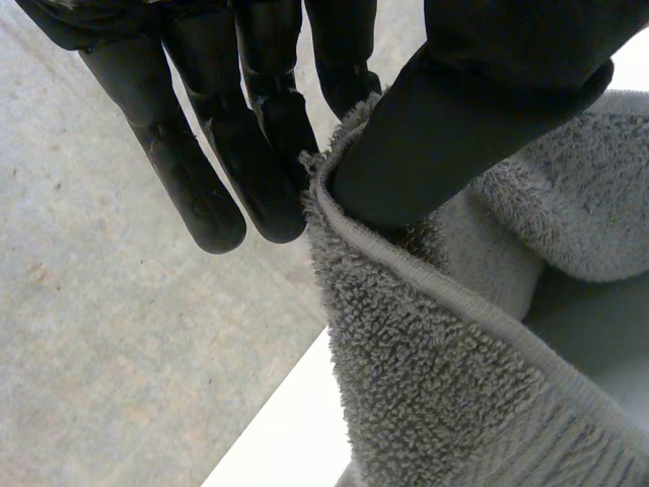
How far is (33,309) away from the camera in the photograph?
0.590 metres

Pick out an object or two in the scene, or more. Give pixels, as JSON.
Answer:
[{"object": "towel", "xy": [436, 386]}]

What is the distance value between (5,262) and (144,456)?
14.23 inches

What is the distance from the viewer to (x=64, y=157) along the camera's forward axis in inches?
24.70

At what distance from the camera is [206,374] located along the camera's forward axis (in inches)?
26.21

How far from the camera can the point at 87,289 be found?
2.028 ft

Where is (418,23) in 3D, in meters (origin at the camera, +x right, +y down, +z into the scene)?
(0.220, -0.530, 0.939)

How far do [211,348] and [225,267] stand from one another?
0.460 feet

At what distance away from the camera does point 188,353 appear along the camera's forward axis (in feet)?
2.165

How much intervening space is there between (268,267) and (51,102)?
0.438 metres

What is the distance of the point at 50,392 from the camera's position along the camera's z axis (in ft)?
1.921

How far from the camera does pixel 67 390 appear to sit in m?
0.593

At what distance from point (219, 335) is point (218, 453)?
19.3cm

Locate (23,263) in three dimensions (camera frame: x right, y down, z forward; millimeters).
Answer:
(-453, 25, 593)

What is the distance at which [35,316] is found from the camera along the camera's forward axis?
59.1 cm
